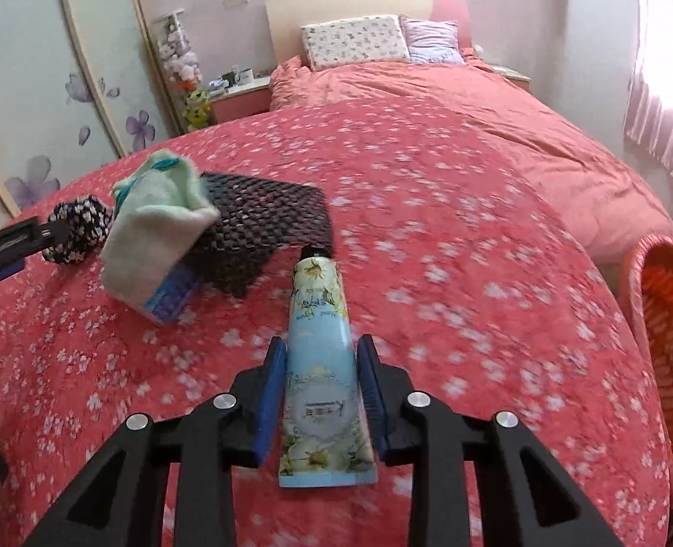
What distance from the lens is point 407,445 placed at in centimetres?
6.2

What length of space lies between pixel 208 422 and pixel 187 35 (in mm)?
2380

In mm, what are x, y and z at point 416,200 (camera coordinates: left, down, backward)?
(-59, -53, -206)

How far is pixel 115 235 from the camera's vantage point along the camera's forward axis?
0.382 ft

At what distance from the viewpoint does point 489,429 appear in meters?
0.063

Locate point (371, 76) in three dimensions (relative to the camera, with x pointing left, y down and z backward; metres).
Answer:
(-0.202, -1.066, -1.347)

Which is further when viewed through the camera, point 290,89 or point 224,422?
point 290,89

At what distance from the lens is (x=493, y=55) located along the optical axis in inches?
68.31

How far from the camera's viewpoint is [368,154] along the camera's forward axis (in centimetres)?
25.4

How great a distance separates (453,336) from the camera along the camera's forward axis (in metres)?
0.137

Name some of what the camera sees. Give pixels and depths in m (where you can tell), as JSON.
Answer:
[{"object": "pale green cloth", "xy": [160, 227], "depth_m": 0.121}, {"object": "red flowered bedspread", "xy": [467, 227], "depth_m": 0.184}, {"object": "orange basket", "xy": [669, 343]}, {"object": "hand-cream tube", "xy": [321, 357], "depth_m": 0.101}, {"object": "dark woven pouch", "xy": [256, 227], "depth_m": 0.153}]

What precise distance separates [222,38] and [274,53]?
410mm

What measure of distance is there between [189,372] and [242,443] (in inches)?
3.52

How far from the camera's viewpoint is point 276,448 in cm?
10.8

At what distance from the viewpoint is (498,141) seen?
0.787 metres

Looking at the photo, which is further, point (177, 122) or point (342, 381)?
point (177, 122)

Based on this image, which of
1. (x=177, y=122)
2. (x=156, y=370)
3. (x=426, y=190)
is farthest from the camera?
(x=177, y=122)
